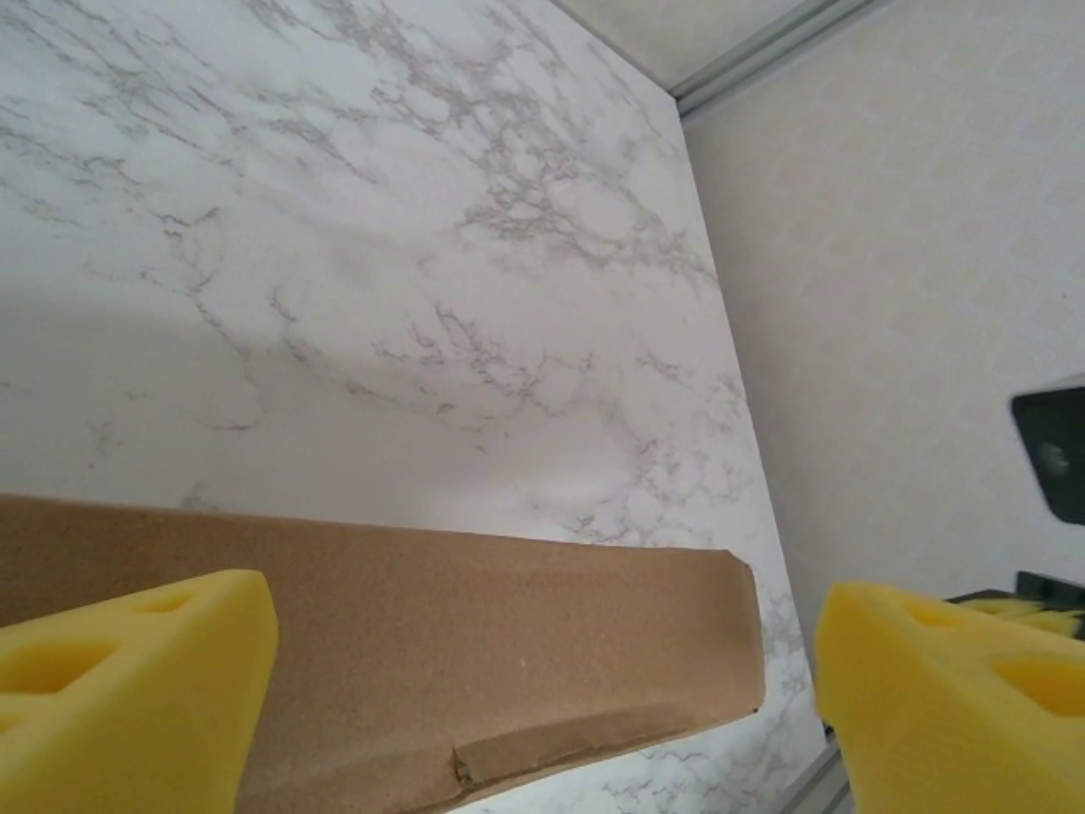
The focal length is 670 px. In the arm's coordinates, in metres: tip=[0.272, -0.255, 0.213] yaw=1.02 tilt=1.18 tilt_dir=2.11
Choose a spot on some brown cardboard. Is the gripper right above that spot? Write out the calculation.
Brown cardboard: at (453, 669)
Spot straight below the gripper: (375, 630)
Gap right in the picture ≈ 0.020 m
Gap up in the picture ≈ -0.005 m
Picture right, in the arm's axes = (cos(yaw), sin(yaw)) = (cos(1.02), sin(1.02)) = (0.523, 0.852)
Picture up, in the arm's axes = (-sin(yaw), cos(yaw)) = (-0.852, 0.523)
Move = gap right × picture right + gap up × picture up = 0.020 × (0.523, 0.852) + (-0.005) × (-0.852, 0.523) = (0.015, 0.014) m
Goal = tip + move = (0.272, -0.255) + (0.015, 0.014) = (0.287, -0.241) m
Length of the move = √(0.015² + 0.014²) = 0.021 m
Lined up (within 0.02 m)? 0.021 ≥ 0.02, so no
